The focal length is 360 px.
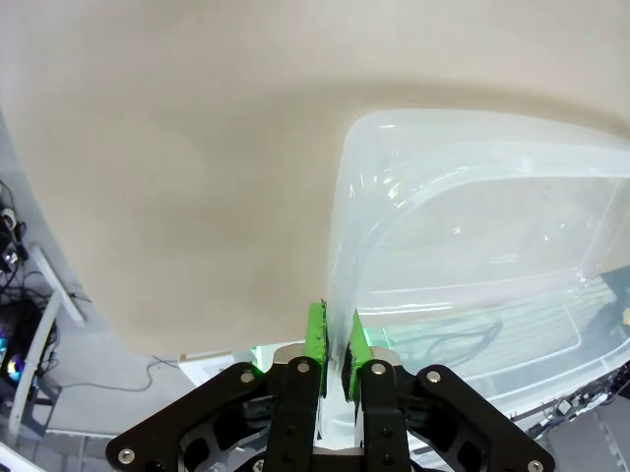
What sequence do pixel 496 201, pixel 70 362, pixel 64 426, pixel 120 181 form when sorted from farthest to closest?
pixel 64 426
pixel 70 362
pixel 496 201
pixel 120 181

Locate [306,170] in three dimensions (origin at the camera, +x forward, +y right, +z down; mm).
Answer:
(194, -5, -39)

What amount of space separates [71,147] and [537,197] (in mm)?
300

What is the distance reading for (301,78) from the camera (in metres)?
0.16

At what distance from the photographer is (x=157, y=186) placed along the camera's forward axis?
186 mm

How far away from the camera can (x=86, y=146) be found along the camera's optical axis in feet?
0.53

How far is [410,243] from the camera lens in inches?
9.00

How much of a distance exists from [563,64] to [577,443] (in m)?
3.11

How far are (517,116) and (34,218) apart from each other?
1571mm

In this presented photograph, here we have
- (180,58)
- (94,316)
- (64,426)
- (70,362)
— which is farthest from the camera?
(64,426)

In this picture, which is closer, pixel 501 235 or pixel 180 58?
pixel 180 58

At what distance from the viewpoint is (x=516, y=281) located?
0.27 m

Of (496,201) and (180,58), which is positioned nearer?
(180,58)

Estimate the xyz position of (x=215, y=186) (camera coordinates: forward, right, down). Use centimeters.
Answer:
(19.2, -5.6, -3.1)

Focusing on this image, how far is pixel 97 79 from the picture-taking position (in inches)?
5.61

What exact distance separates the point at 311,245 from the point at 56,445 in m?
3.69

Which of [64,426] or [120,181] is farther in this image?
[64,426]

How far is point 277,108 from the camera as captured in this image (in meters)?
0.17

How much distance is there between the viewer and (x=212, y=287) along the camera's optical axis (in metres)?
0.24

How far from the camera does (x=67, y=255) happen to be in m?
0.20

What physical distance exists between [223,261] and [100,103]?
4.87 inches

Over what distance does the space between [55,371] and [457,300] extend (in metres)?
2.40

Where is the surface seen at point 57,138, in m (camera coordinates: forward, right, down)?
(0.155, -0.142, -0.057)
